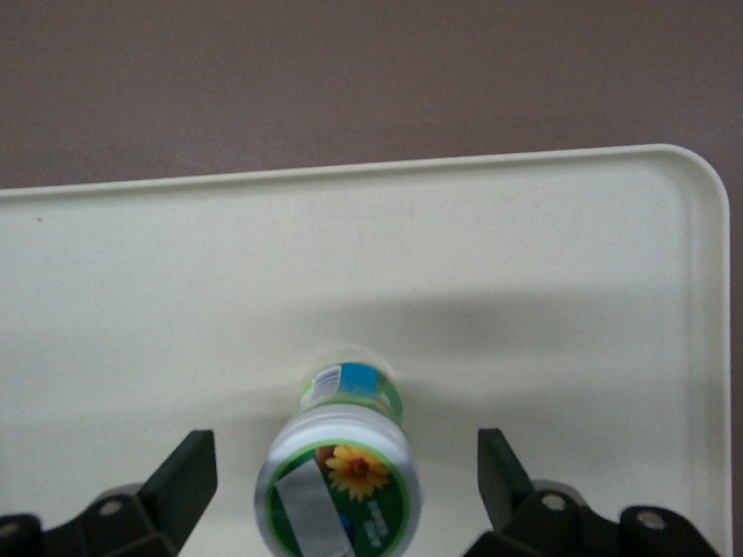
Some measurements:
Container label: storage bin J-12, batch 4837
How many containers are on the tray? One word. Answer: One
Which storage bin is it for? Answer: Bin J-12
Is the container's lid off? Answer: No, the lid is on the container.
How far forward of the tool tip is the tray near (651, 348), along the tool axis? Answer: 7 cm
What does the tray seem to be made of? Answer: The tray seems to be made of plastic.
Need the vertical delta between the gripper's pointing axis and the spot near (340, 480) in tool coordinates. Answer: Down by 1 cm
Align with the tray near (651, 348): left or right? Answer: Right
